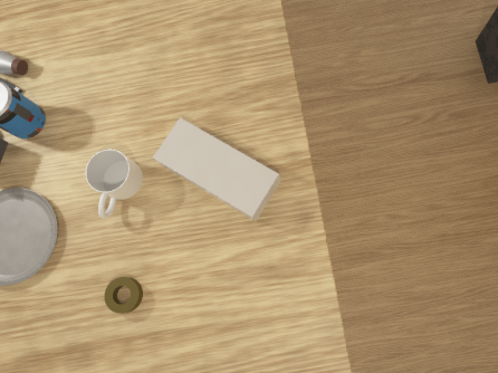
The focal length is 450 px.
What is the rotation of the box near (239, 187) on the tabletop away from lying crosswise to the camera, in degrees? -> 32°
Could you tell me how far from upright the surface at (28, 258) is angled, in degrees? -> 90°
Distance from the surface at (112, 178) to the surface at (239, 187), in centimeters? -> 26 centimetres
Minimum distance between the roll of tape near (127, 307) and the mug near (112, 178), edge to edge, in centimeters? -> 11 centimetres
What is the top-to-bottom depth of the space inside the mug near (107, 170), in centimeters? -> 6 centimetres
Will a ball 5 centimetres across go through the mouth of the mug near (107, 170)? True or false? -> true
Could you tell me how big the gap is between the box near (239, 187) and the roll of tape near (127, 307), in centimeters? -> 20 centimetres
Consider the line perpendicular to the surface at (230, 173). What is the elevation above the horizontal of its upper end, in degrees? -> 90°
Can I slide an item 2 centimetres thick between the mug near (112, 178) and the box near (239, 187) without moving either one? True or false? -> true
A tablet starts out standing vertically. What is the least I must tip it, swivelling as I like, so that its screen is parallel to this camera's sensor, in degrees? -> 74°
